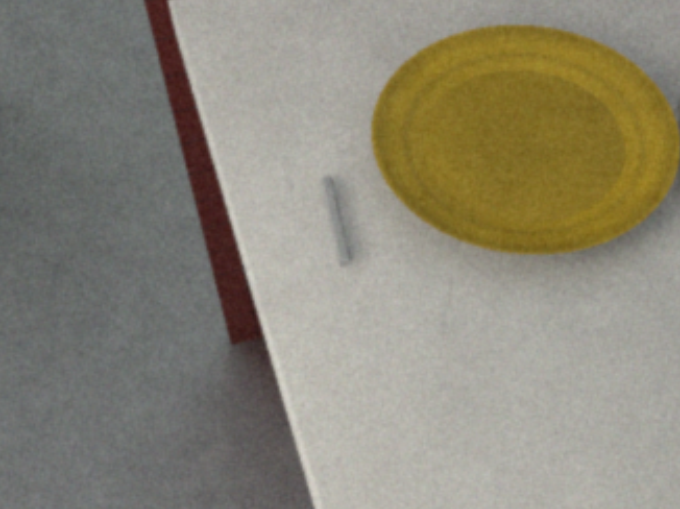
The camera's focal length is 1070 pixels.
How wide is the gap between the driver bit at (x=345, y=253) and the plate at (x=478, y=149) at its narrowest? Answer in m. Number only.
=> 0.026
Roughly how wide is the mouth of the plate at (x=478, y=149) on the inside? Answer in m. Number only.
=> 0.166
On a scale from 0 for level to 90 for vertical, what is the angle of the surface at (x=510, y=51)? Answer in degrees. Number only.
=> 21
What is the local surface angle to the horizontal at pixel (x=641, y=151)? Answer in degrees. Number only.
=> 21
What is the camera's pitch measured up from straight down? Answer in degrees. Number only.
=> 36
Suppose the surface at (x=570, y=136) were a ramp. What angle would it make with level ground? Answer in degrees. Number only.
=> 0
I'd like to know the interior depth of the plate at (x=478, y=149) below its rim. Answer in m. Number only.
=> 0.010
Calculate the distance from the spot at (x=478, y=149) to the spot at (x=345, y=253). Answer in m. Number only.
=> 0.102
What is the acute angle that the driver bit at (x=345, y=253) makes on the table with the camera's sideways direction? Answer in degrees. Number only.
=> 80
